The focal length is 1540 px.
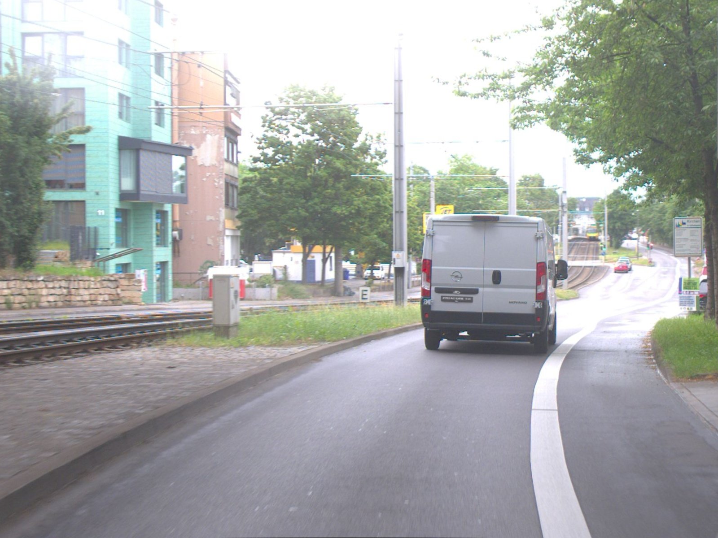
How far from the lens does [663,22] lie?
79.0 feet

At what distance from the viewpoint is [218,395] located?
575 inches

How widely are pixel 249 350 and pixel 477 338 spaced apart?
14.9 feet

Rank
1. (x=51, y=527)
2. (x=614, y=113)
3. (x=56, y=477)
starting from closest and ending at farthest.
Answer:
(x=51, y=527), (x=56, y=477), (x=614, y=113)

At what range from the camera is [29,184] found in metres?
59.2

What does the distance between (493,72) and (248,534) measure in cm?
1875

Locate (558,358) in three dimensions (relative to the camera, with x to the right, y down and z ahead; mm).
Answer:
(2943, 1319, 22704)

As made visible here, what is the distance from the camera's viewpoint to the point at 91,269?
6436cm

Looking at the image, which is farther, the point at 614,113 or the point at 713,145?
the point at 614,113

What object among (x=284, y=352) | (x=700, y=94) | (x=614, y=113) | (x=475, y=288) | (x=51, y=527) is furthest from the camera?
(x=614, y=113)

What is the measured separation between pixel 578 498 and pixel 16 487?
3.39 metres

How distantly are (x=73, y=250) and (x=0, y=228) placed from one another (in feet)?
42.0

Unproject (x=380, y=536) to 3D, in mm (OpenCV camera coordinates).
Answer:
(113, 1414, 8165)

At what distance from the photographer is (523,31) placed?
26.2 metres

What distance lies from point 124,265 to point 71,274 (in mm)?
17594

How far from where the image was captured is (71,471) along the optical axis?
31.6 ft

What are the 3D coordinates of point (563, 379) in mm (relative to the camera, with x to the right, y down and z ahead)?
(2534, 1362, 19069)

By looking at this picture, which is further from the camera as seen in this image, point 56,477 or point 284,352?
point 284,352

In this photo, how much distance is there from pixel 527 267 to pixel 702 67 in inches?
158

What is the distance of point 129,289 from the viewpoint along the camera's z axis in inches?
2667

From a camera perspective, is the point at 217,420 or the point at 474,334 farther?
the point at 474,334

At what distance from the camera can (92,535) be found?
26.0 ft

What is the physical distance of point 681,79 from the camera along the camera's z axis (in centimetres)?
2409
